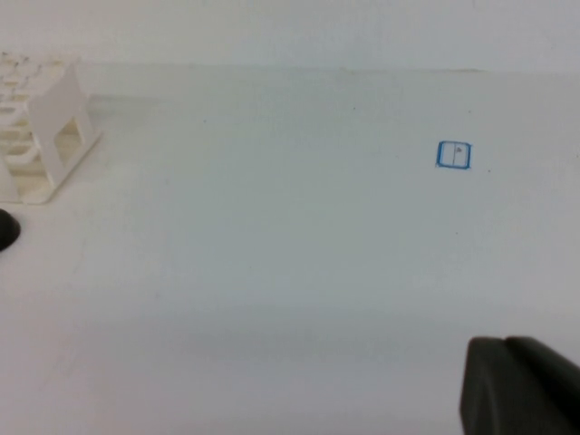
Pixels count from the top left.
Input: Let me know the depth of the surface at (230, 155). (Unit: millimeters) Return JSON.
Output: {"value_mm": 461}
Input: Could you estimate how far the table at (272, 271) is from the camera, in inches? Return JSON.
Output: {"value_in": 14.0}
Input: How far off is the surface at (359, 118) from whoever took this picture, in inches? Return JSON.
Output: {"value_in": 20.0}
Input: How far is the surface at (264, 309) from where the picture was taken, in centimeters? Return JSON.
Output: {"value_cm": 33.0}
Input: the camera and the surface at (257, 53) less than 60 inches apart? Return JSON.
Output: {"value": true}
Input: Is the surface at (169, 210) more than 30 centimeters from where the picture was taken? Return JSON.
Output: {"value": true}
